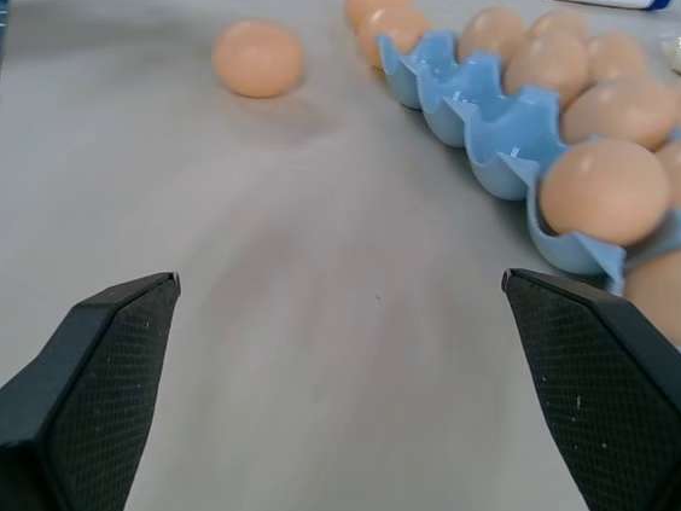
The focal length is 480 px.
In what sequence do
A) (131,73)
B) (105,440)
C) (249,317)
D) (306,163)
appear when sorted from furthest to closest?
(131,73) → (306,163) → (249,317) → (105,440)

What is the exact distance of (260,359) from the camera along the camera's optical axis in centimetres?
15.7

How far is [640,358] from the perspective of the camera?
0.219ft

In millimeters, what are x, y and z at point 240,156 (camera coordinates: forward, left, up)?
(236, 50, 49)

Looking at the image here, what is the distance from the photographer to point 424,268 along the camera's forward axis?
19.7cm

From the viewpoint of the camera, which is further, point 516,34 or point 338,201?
point 516,34

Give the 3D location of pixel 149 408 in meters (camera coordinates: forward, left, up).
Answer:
(0.085, 0.034, -0.028)

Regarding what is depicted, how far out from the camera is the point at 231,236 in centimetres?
19.5

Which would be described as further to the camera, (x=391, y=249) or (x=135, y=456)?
(x=391, y=249)

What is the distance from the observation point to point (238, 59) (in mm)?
252

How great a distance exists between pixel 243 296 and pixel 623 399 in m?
0.130

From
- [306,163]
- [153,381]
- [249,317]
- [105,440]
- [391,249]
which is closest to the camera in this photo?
[105,440]

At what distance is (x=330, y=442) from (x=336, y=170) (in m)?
0.136

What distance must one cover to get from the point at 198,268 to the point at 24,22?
10.68 inches

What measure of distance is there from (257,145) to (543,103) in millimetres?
143

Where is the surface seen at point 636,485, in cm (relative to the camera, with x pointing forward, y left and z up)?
(6.5, -3.9, -3.0)

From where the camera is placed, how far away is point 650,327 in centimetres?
7.2

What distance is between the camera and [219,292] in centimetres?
17.4

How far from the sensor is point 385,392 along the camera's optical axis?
0.509ft

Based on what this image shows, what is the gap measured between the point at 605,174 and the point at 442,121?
8.8 cm

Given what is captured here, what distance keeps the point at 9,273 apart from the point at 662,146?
27.8 centimetres

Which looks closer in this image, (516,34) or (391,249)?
(391,249)

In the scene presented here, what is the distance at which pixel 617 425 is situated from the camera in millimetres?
69
